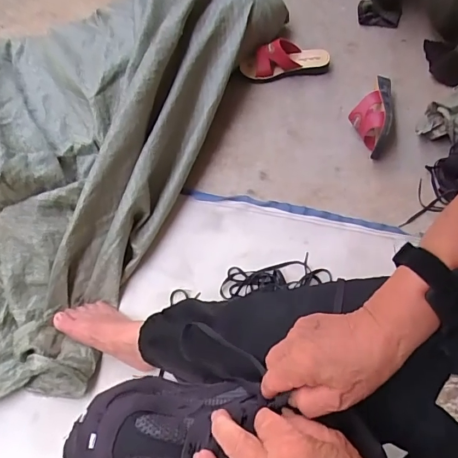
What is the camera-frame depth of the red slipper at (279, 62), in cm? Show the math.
Opposite edges: (239, 65), (328, 52)
Actual size across the line of sight ≈ 23.5 cm
Size in pixels = √((328 - 239)² + (65 - 52)²) = 90 px
Focal length ≈ 410 px
Depth = focal length · actual size / size in pixels = 410 · 23.5 / 90 = 107.1 cm
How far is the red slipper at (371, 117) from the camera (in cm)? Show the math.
Opposite edges: (378, 75), (378, 158)
Actual size across the line of sight ≈ 19.6 cm
Size in pixels = 158 - 75 = 83 px
Depth = focal length · actual size / size in pixels = 410 · 19.6 / 83 = 96.8 cm
